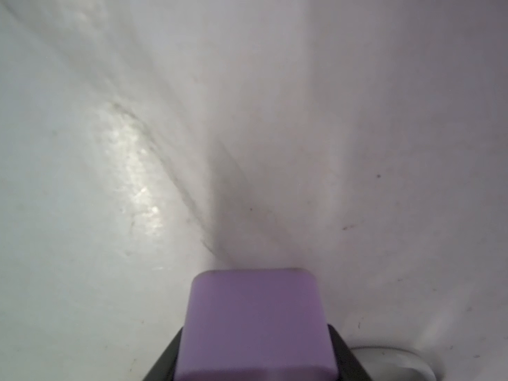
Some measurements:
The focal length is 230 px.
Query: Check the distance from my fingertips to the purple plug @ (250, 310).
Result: Approximately 1.2 in
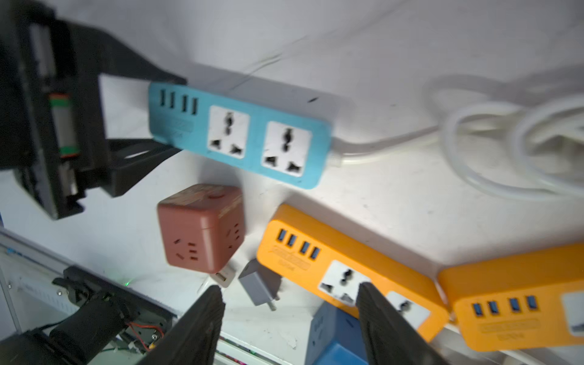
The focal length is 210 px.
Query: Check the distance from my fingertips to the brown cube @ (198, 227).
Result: Approximately 3.9 in
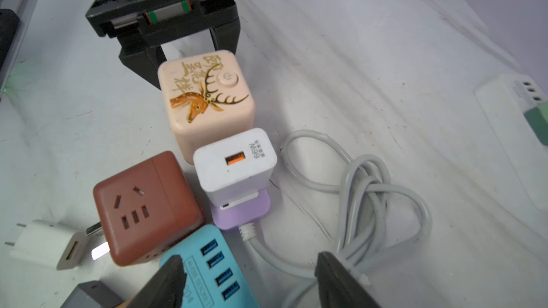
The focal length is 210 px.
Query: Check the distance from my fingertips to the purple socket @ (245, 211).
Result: Approximately 3.0 in
